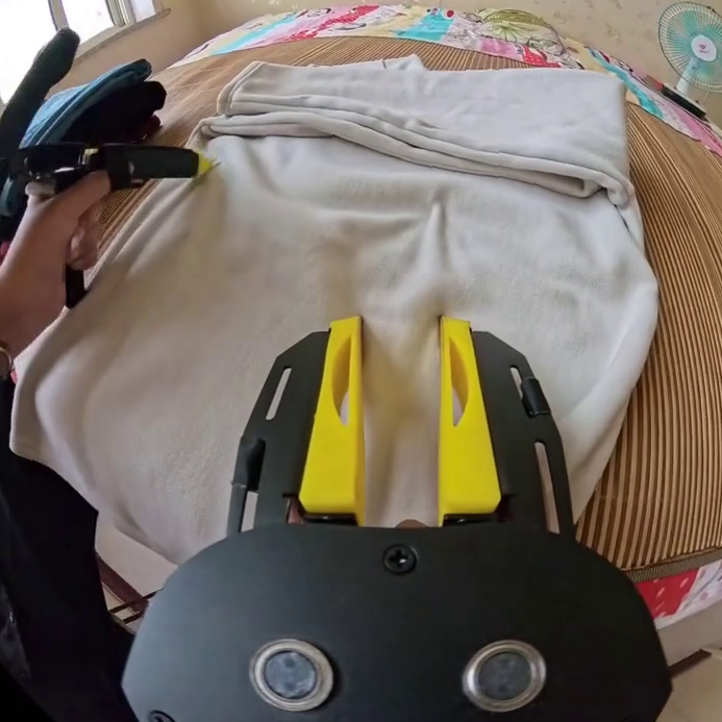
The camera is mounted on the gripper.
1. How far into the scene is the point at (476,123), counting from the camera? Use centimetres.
Approx. 20.0 centimetres.
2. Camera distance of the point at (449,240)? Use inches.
Approx. 7.2 inches.
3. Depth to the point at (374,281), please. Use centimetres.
Approx. 18.1 centimetres.
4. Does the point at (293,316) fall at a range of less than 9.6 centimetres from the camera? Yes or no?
No.
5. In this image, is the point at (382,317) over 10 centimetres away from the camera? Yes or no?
Yes.
